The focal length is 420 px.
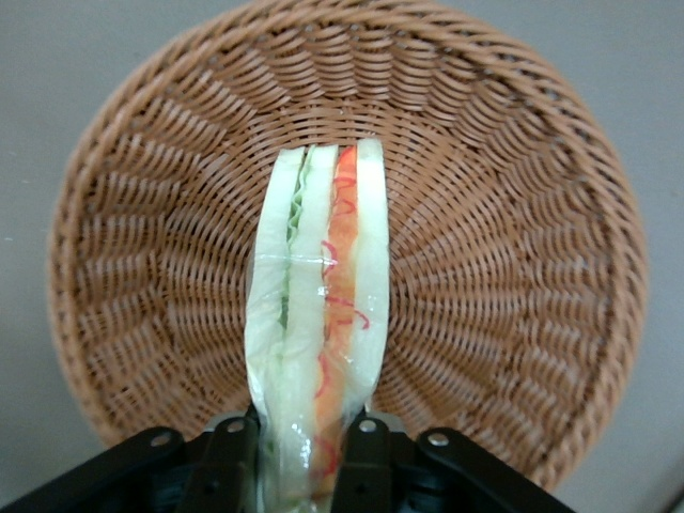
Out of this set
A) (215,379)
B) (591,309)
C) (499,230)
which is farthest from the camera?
(215,379)

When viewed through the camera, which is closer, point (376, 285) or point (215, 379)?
point (376, 285)

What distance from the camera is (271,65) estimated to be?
19.9cm

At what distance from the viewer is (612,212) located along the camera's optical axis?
185 millimetres

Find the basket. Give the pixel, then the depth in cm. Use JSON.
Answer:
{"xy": [502, 246], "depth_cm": 23.6}

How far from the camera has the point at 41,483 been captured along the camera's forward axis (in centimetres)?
29.2

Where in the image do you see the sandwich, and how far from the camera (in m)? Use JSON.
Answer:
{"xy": [317, 321], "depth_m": 0.145}

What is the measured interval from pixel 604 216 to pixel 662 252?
0.098m

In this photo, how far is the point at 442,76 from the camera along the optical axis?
0.194 metres

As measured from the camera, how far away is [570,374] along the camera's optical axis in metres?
0.215

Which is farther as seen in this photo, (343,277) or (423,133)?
(423,133)

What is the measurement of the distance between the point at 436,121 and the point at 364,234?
0.328 feet

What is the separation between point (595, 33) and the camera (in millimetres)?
228

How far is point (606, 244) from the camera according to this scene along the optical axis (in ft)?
0.634

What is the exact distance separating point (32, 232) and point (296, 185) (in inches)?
7.70

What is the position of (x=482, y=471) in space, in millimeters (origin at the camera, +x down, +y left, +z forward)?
(49, -32, 97)

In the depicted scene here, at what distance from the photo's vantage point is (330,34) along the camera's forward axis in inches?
7.28

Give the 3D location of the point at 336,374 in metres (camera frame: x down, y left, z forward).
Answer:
(0.037, 0.003, 0.138)

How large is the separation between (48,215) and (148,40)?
0.402ft
